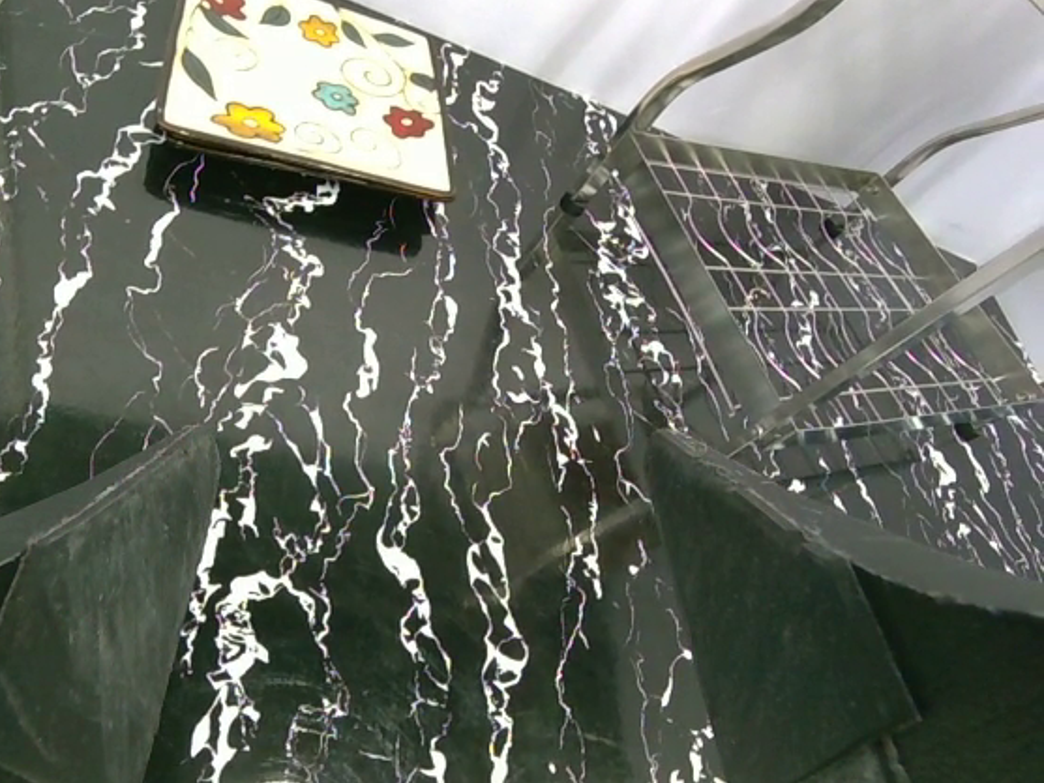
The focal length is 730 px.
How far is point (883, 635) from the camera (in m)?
0.071
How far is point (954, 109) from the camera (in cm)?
76.7
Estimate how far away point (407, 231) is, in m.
0.546
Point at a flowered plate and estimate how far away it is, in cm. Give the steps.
Position in the image: (283, 77)
Edges: (174, 45), (442, 120)
Size in pixels = sqrt((442 - 174)^2 + (120 - 45)^2) = 278 px
Physical size ≈ 20.5 cm
Depth = focal length * physical size / size in pixels = 730 * 20.5 / 278 = 53.8 cm
